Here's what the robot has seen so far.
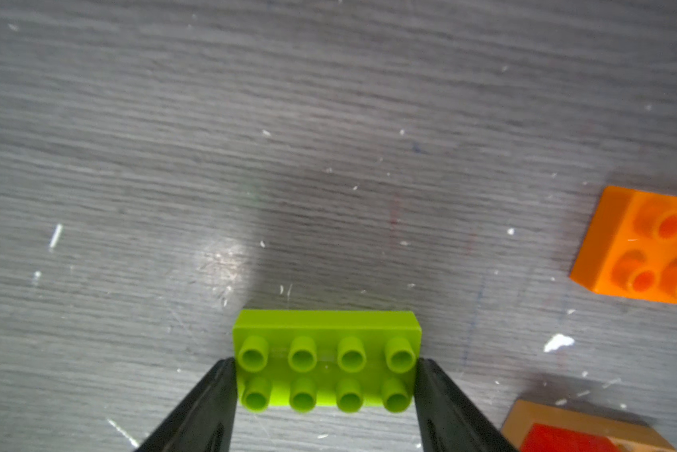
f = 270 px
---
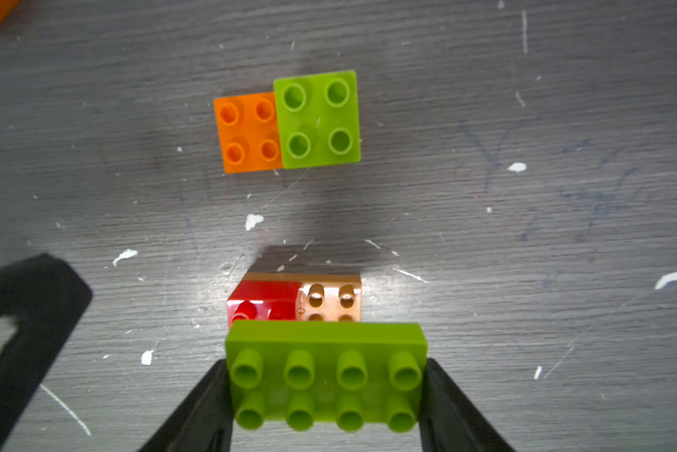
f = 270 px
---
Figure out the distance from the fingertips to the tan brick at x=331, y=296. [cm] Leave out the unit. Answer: 4.1
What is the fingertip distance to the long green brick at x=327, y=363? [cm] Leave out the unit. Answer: 1.7
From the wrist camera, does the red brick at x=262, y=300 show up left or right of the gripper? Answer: left
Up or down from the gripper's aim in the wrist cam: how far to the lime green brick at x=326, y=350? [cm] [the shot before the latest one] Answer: 1.2 up
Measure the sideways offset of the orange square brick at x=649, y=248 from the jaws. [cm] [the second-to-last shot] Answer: 9.5 right
